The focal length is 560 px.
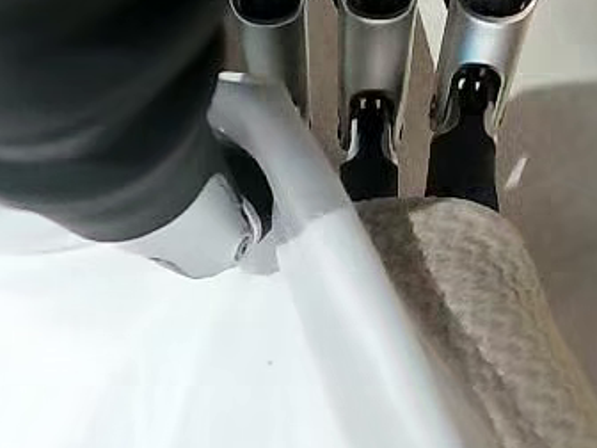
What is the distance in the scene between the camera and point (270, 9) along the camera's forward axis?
0.369 ft

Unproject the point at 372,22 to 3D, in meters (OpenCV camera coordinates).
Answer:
(0.015, -0.041, 0.119)

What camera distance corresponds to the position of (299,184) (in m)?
0.087

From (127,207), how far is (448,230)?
0.161 ft

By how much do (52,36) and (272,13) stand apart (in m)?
0.070

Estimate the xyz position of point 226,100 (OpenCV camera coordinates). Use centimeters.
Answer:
(-1.2, -2.0, 9.4)

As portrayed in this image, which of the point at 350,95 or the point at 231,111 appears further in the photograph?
the point at 350,95

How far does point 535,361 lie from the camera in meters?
0.083

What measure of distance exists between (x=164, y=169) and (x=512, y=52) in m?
0.084

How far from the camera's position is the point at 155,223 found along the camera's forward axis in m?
0.076

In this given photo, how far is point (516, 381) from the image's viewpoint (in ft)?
0.267

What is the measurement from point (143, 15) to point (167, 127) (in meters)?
0.014

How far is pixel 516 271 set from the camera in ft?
0.294

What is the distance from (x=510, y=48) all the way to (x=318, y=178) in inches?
2.31

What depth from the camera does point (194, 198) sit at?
0.253 feet

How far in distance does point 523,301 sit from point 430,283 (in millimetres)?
15

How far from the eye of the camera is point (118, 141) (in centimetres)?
6.2

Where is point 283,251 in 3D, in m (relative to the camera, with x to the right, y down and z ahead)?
(-0.002, 0.005, 0.090)

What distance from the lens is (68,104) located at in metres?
0.053
